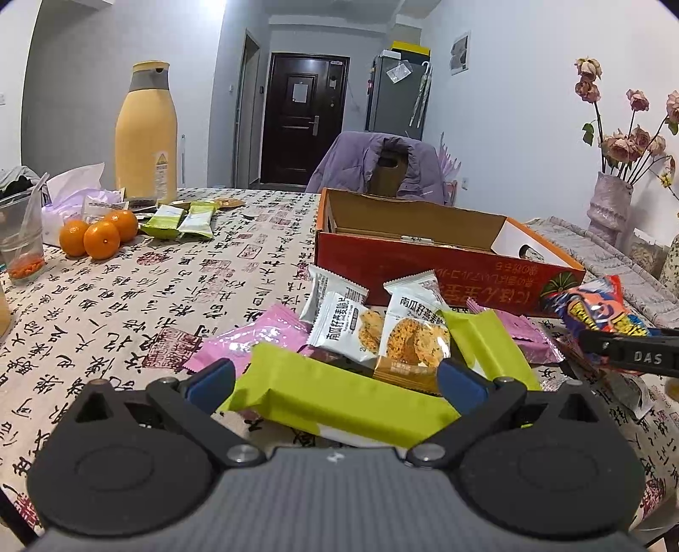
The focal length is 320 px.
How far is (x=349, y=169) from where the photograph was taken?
1.244 metres

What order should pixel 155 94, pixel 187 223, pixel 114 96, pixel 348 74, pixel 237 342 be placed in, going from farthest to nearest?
1. pixel 348 74
2. pixel 114 96
3. pixel 155 94
4. pixel 187 223
5. pixel 237 342

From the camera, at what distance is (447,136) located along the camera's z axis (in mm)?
2242

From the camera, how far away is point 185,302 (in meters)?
0.278

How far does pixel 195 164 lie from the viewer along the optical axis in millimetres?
2495

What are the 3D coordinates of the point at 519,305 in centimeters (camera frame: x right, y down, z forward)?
(20.8, 2.6, 31.8)

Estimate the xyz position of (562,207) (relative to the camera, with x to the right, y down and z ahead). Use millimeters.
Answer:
(903, -303, 1011)

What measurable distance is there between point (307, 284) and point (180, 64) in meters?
2.886

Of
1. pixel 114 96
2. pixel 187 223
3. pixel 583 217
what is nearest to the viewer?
pixel 187 223

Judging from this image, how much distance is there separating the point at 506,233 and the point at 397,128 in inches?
110.81

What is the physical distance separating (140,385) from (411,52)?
3529mm

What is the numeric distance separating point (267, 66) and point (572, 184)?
450.3 centimetres

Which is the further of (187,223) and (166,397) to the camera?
(187,223)

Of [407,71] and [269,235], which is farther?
[407,71]

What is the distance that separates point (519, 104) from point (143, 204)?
167.7cm

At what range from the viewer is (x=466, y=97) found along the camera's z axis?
1848 mm

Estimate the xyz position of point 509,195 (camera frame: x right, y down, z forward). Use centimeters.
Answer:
(88.5, -45.3, 141.8)

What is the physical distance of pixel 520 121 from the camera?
1256mm

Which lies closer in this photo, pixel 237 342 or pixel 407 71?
pixel 237 342

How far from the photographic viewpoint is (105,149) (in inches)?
89.71

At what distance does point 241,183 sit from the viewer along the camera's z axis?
3821 mm

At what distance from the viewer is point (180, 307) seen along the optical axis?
269mm

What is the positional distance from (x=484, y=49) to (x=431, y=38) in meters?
1.410
